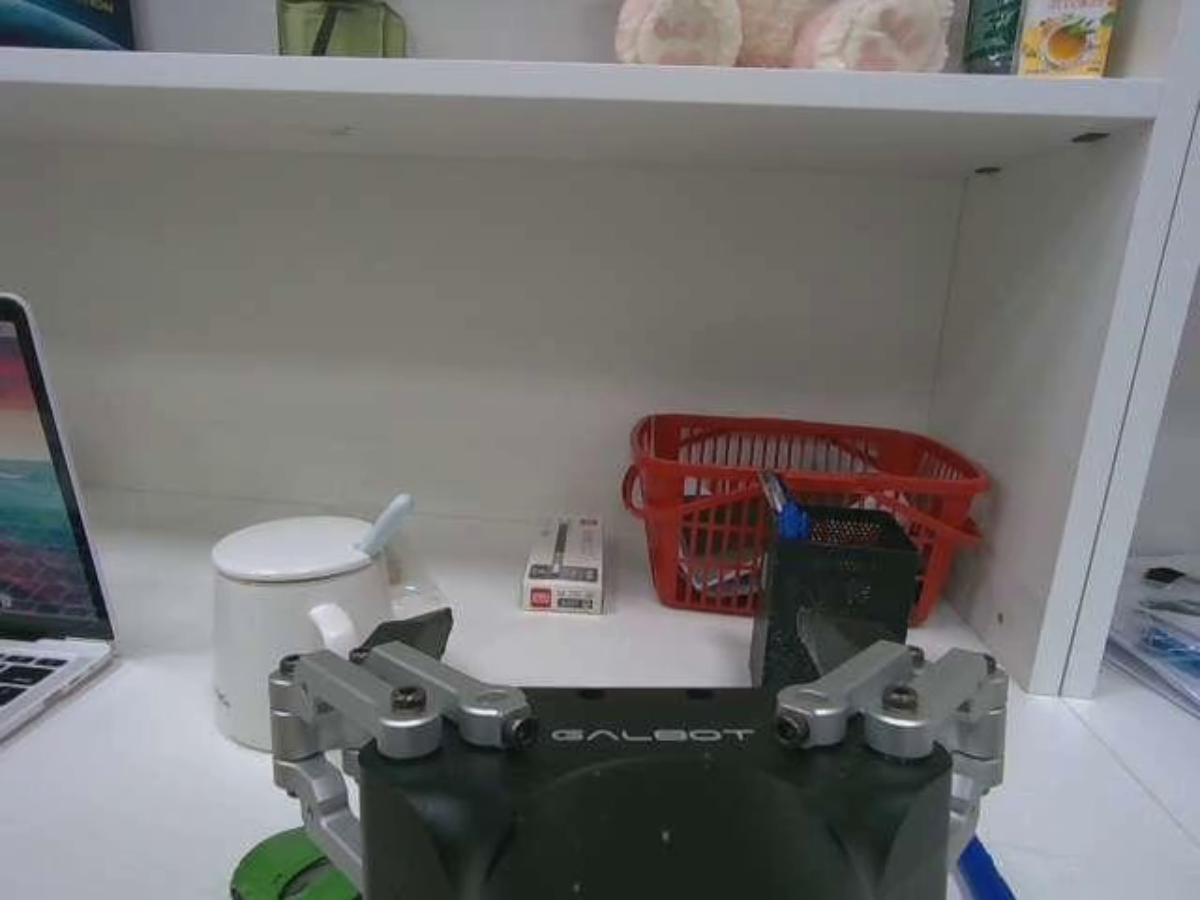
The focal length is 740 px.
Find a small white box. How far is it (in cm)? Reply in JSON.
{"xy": [565, 565], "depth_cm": 55.3}
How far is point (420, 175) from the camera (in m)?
0.636
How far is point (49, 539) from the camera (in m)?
0.403
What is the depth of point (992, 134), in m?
0.421
